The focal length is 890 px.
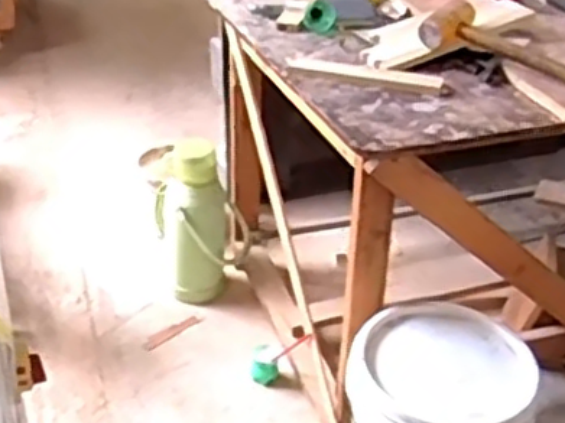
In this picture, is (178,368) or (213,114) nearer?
(178,368)

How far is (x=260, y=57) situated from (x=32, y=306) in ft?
2.811

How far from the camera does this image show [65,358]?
193.8 cm

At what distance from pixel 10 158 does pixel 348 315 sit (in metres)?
1.446

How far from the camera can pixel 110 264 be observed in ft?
7.331

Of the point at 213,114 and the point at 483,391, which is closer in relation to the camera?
the point at 483,391

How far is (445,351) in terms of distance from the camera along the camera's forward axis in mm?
1517

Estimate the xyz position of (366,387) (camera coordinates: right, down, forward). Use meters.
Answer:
(0.136, 0.290, 1.461)

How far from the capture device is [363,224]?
5.029ft

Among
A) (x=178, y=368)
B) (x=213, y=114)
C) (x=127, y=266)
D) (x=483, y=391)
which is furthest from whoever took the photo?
(x=213, y=114)

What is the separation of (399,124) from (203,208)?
73.8cm

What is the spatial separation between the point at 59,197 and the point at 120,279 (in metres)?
0.482

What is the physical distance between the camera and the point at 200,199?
6.658 ft

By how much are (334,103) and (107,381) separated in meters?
0.830

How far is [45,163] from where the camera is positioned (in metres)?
2.690

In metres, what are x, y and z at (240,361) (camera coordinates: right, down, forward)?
(-0.093, 0.331, 1.941)

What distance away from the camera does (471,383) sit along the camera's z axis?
4.780ft

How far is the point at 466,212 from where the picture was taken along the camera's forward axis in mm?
1529

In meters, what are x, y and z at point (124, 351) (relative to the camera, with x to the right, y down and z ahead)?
(-0.356, 0.316, 1.972)

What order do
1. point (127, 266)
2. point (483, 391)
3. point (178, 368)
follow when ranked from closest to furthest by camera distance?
1. point (483, 391)
2. point (178, 368)
3. point (127, 266)

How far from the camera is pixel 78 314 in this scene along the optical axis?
2.070 meters

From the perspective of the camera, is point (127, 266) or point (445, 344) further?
point (127, 266)

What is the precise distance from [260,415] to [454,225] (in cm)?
58.9
